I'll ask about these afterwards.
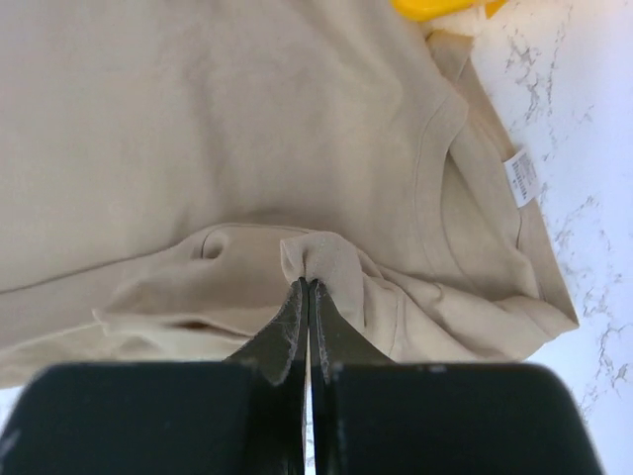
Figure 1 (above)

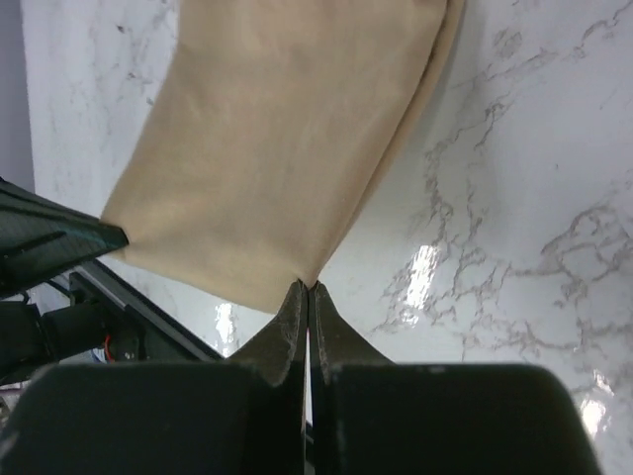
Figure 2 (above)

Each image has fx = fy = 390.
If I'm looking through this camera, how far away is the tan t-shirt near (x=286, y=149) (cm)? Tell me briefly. About 24.1 cm.
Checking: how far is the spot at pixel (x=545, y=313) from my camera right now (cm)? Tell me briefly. About 19.0 cm.
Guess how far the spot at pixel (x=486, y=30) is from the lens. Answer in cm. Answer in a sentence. That's 18.7 cm.
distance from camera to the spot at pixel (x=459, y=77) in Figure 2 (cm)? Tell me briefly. Estimated at 19.8 cm.
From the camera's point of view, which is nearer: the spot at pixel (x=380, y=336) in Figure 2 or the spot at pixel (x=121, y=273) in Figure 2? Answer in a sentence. The nearer one is the spot at pixel (x=380, y=336) in Figure 2.
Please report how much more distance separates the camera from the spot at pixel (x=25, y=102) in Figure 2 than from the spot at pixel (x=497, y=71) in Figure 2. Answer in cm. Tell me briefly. Approximately 42.4 cm.
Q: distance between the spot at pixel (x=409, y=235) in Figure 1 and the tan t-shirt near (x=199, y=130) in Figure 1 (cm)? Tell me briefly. Roughly 16.0 cm.
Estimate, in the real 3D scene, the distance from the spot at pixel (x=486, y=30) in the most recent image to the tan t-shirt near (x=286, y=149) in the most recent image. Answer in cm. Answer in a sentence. I get 12.4 cm.
